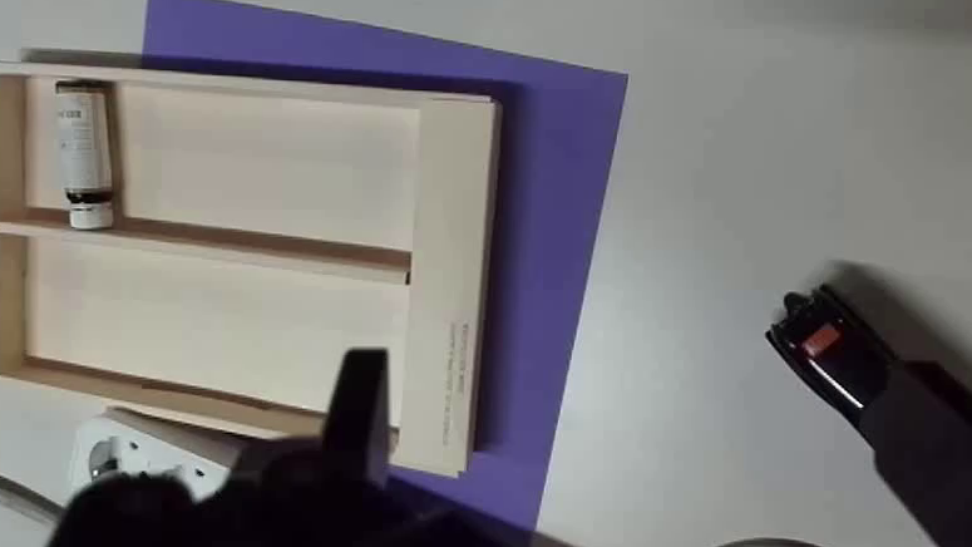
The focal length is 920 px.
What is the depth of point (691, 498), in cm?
45.6
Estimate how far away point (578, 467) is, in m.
0.47
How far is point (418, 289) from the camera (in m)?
0.45
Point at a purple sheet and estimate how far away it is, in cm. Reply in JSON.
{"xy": [215, 37], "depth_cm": 47.7}
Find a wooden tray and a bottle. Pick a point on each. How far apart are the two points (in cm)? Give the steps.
Wooden tray: pixel (292, 250), depth ≈ 48.3 cm
Bottle: pixel (80, 95), depth ≈ 48.2 cm
Gap across the image ≈ 13.7 cm
Depth gap = 48.3 − 48.2 = 0.1 cm
Straight-line distance = √(gap across the image² + depth gap²) = √(13.7² + 0.1²) = 13.7 cm
